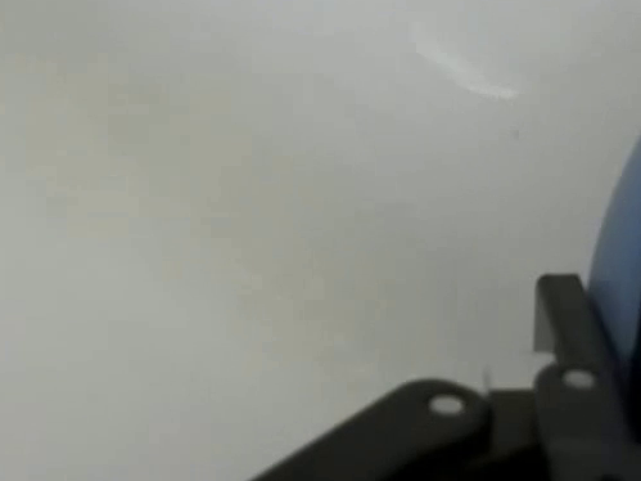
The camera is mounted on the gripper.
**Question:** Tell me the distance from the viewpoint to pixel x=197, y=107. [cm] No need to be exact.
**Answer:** 27

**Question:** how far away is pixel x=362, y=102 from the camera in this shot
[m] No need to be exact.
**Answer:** 0.26

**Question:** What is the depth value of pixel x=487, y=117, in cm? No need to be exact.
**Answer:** 26

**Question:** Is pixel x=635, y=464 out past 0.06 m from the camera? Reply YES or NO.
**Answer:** YES.

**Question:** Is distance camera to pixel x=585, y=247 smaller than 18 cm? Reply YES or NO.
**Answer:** NO.

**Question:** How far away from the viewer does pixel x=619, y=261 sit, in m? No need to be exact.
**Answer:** 0.15

